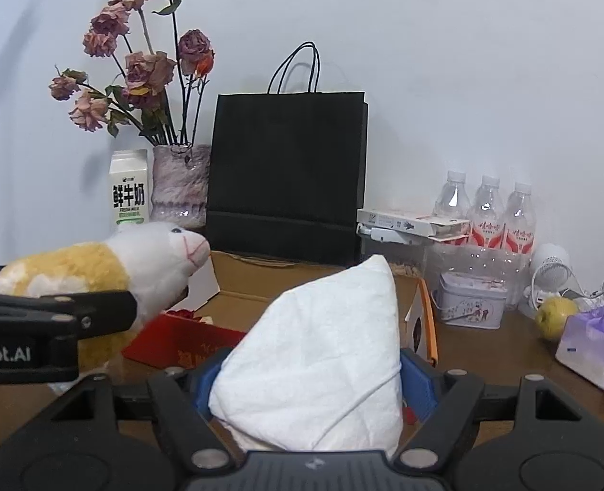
Along the camera's viewing axis, pixel (109, 59) is 70.7 cm out.
In this image, the depth of pixel (184, 99) is roughly 52.3 cm.
The camera sees pixel (100, 250) at a depth of 15.3 cm.
